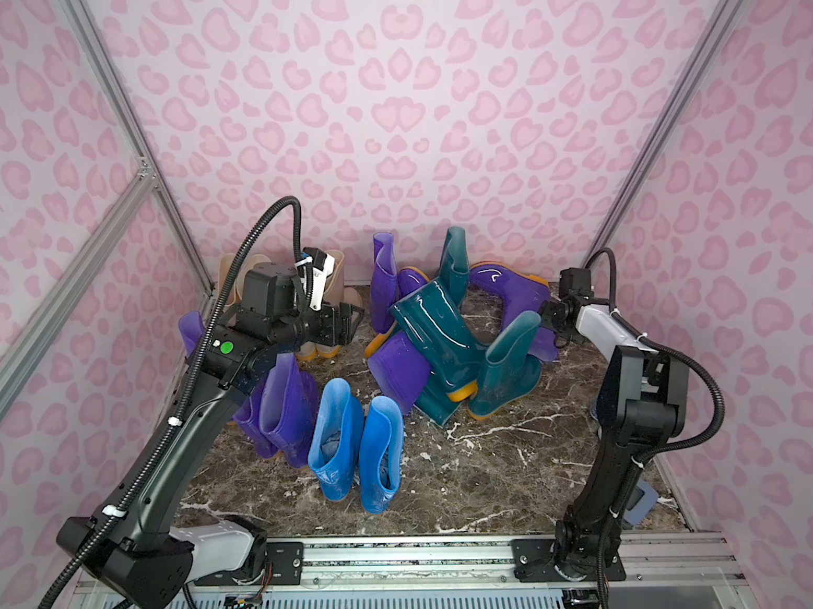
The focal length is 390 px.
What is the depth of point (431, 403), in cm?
94.8
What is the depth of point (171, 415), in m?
0.43
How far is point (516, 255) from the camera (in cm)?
120.0
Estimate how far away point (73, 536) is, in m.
0.38
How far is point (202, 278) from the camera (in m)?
1.21
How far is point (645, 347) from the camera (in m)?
0.57
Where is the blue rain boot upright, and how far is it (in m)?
(332, 454), 0.616 m
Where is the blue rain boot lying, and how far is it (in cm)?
(384, 429), 66.6 cm
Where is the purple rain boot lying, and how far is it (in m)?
(389, 286), 0.907 m
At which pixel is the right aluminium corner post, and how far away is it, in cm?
(710, 37), 74.7 cm
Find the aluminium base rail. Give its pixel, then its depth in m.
(709, 560), 0.766 m
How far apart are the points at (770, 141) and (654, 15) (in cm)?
32.0
